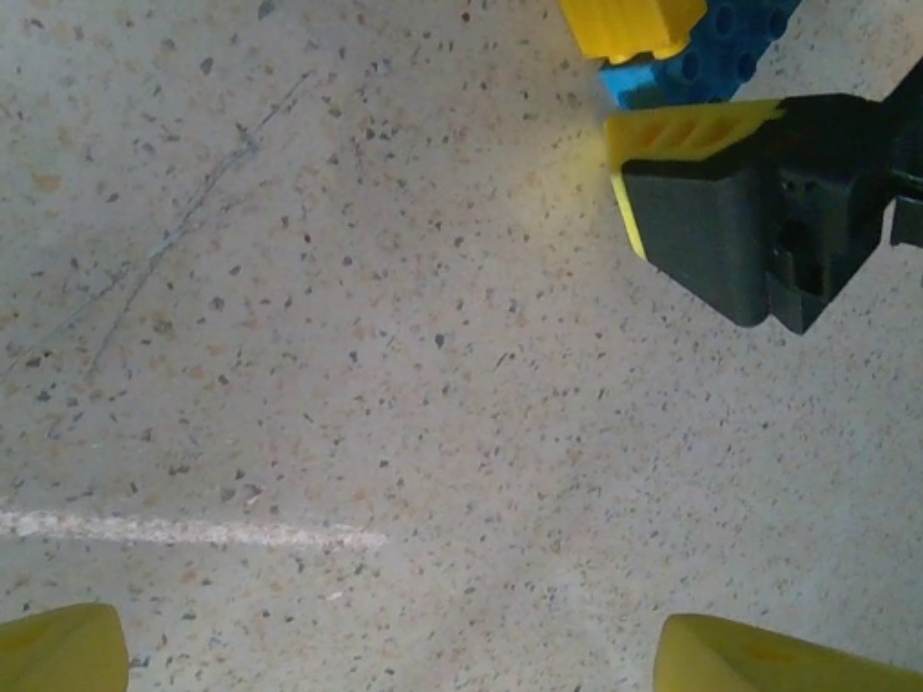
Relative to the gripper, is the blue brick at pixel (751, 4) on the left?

No

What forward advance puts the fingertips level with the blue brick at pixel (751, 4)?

Approx. 15.8 centimeters

